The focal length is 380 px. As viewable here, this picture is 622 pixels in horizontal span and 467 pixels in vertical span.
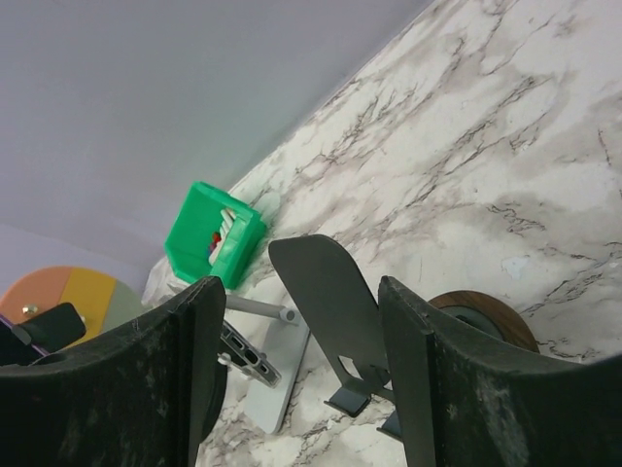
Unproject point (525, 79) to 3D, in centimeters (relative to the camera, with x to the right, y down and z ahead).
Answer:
(14.9, -11.1, 26.6)

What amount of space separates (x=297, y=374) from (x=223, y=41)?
394 mm

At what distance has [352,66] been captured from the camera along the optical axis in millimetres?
485

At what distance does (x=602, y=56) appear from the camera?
0.746ft

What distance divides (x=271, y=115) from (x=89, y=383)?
21.19 inches

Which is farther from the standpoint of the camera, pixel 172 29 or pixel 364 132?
pixel 172 29

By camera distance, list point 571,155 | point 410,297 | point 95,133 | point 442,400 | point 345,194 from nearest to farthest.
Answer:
1. point 442,400
2. point 410,297
3. point 571,155
4. point 345,194
5. point 95,133

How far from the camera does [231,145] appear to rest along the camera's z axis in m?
0.62

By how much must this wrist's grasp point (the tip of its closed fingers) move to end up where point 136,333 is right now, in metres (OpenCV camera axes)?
(-0.036, 0.003, -0.060)

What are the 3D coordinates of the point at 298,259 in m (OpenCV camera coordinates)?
(-0.007, 0.010, 0.174)

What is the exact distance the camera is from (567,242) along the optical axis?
20.3 centimetres

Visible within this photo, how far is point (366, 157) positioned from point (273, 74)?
0.20 m

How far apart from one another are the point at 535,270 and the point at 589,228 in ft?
0.11

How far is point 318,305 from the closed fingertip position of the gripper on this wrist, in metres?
0.04

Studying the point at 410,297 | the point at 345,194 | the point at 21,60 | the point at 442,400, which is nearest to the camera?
the point at 442,400

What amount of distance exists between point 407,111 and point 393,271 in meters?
0.16

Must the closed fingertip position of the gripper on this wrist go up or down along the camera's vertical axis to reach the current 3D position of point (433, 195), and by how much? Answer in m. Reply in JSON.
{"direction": "up", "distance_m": 0.051}

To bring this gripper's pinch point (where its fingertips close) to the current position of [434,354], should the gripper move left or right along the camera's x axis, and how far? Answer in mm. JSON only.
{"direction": "right", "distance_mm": 31}

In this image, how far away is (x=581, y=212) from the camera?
8.01 inches

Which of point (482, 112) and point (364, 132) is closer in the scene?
point (482, 112)

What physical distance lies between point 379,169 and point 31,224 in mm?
871

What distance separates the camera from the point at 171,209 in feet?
2.58

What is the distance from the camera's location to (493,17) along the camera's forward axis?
317 mm

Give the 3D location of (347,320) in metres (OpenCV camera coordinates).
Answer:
(0.015, 0.038, 0.170)

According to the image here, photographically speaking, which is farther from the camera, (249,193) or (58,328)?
(249,193)

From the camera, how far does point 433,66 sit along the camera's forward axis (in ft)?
1.17

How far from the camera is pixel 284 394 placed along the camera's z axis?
1.104 feet
